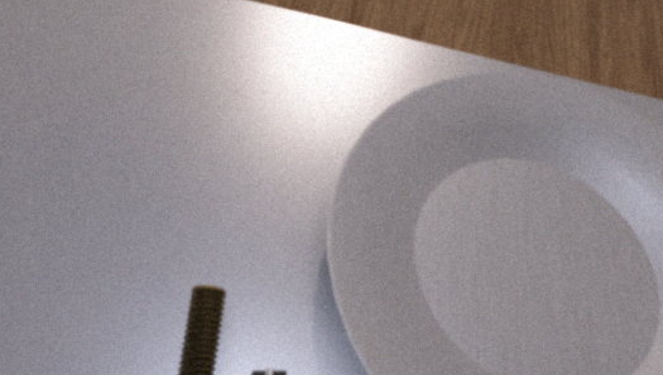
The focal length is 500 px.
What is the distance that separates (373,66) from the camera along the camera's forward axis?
0.32 m

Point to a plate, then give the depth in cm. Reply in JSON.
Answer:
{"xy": [558, 288], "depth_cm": 25.6}

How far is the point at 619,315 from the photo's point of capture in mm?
253

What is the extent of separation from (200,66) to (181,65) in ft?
0.04

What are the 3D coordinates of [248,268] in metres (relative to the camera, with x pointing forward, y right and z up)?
(0.244, -0.042, -0.040)

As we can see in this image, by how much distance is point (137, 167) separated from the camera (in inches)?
10.31

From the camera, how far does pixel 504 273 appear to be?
0.26 meters

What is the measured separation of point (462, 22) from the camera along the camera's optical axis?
1.59 meters

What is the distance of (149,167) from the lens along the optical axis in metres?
0.26

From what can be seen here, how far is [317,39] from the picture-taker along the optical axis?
1.054ft

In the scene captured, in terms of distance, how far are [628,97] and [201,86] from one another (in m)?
0.27

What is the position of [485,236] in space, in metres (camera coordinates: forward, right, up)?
(0.264, 0.080, -0.025)

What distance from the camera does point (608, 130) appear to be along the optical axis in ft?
0.95
